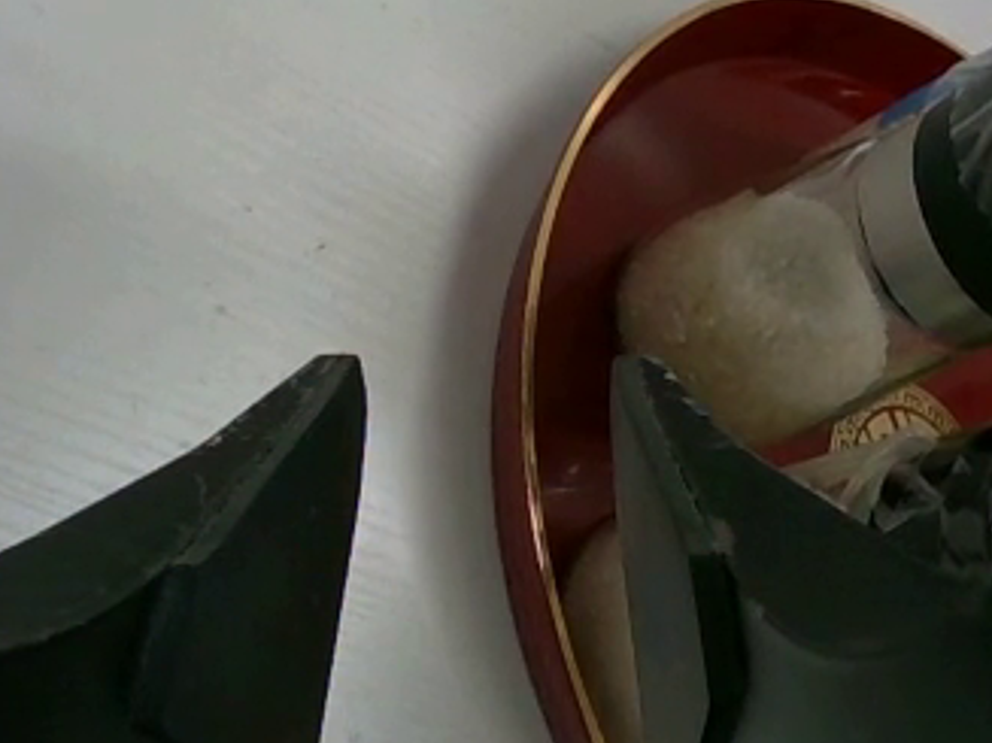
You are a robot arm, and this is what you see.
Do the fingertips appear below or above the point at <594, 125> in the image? below
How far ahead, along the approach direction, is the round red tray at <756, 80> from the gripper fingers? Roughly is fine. 19 centimeters
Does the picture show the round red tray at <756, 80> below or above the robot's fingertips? above
